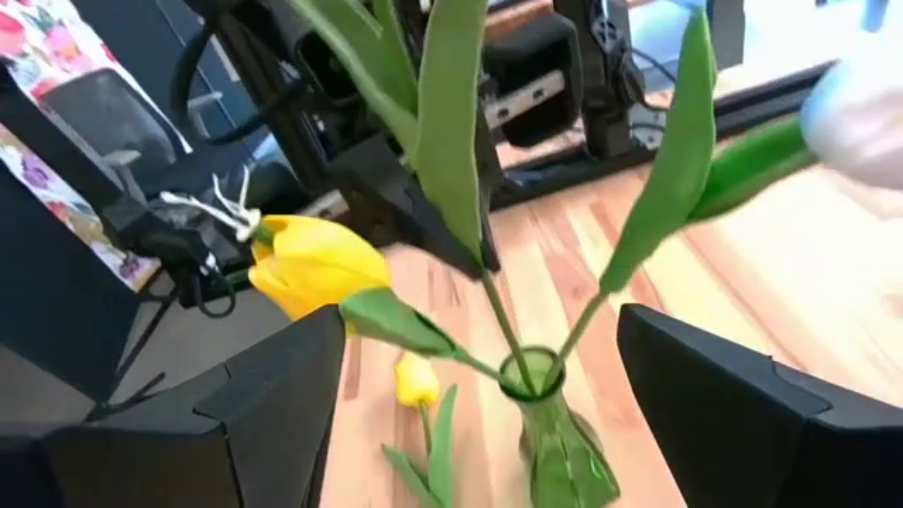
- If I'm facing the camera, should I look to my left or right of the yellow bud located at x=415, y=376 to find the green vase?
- left
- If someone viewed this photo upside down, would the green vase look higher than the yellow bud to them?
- yes
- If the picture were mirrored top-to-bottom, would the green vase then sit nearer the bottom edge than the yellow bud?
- no
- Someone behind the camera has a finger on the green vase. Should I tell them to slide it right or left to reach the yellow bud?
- left
